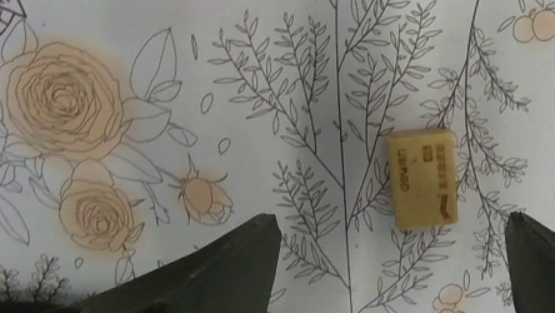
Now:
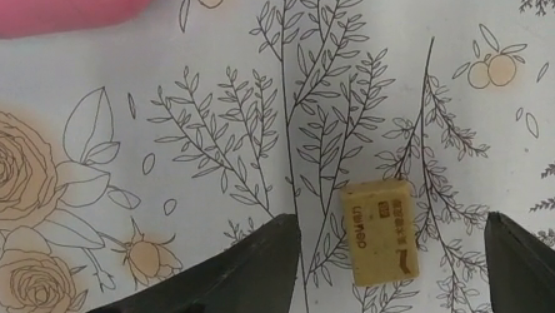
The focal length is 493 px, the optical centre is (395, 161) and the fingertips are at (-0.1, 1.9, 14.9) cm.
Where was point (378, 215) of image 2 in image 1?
[422, 159]
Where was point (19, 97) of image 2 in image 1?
[93, 34]
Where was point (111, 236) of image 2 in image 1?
[169, 171]
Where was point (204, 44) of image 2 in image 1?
out of view
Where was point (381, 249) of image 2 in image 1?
[423, 193]
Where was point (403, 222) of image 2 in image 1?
[445, 167]
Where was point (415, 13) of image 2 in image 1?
out of view
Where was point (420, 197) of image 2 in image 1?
[461, 147]
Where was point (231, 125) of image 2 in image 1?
[285, 69]
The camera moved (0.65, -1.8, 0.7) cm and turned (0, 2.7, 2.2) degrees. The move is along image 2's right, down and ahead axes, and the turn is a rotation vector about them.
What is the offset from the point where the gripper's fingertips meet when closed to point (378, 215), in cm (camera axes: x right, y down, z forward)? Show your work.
Same point in image 1: (422, 159)
Lens distortion: small
Without the rotation = (422, 159) rotated by (0, -2.7, -2.2) degrees = (399, 158)
Disparity in y = 158 - 215 = -57 px
Pixels from centre = 158 - 161 = -3 px
Depth = (focal length * move down - pixels from centre * move ahead) / disparity = (493 * (-1.8) - (-3) * 0.7) / (-57) = (-887.4 - (-2.1)) / (-57) = -885.3 / (-57) = 15.5 cm
Right of the camera = (x - centre x) * depth / focal length = (378 - 395) * 15.5 / 493 = -0.5 cm
Down from the camera = (y - centre y) * depth / focal length = (215 - 161) * 15.5 / 493 = 1.7 cm
From the fingertips = (right, down, depth) - fingertips = (-0.5, 1.7, 15.5) - (-0.1, 1.9, 14.9) = (-0.4, -0.2, 0.6) cm
Would closing now pinch that exact spot? maybe
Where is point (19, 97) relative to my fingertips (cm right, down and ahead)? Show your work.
Same point in image 1: (93, 34)
Lens distortion: small
Without the rotation = (93, 34) rotated by (0, -2.7, -2.2) degrees = (55, 43)
Disparity in y = 43 - 97 = -54 px
Pixels from centre = 43 - 161 = -118 px
Depth = (focal length * move down - pixels from centre * move ahead) / disparity = (493 * (-1.8) - (-118) * 0.7) / (-54) = (-887.4 - (-82.6)) / (-54) = -804.8 / (-54) = 14.9 cm
Right of the camera ~ -11.5 cm
Down from the camera ~ -2.0 cm
From the fingertips = (right, down, depth) - fingertips = (-11.5, -2.0, 14.9) - (-0.1, 1.9, 14.9) = (-11.4, -3.9, 0.0) cm
Would closing now pinch that exact spot? no
